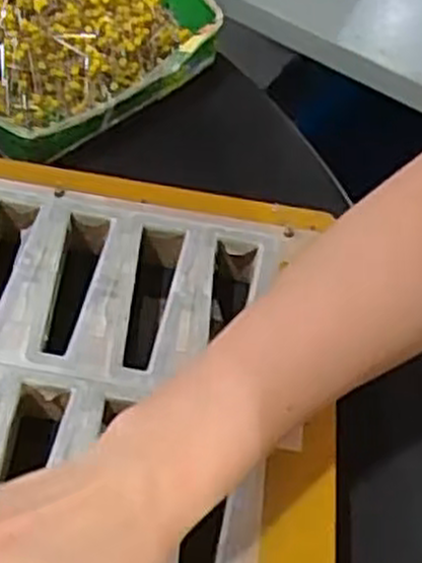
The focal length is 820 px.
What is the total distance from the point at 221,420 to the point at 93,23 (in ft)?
1.20

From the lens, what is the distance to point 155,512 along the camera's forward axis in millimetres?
296

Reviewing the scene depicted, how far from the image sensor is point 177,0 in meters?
0.62

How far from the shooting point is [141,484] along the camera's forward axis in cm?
29.8

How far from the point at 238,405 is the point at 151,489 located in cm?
4.9

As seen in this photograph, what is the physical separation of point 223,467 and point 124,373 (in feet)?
0.35

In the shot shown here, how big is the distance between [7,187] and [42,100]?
11.9cm

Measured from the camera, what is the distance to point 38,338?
40.6 centimetres

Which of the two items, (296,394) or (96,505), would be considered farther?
(296,394)

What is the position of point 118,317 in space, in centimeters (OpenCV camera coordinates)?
(-4.8, 1.8, 42.1)

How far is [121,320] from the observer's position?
0.42 metres

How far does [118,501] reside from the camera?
29.2 centimetres

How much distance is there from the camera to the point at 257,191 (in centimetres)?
57.9

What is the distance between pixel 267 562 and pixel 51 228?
0.682 ft

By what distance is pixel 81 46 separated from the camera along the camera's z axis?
56.5 centimetres

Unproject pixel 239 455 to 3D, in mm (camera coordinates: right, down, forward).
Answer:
(11, 66, 315)

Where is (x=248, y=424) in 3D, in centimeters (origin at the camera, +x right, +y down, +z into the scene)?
(1.4, 5.5, 32.1)

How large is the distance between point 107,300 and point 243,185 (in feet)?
0.61

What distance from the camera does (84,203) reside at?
0.47 m
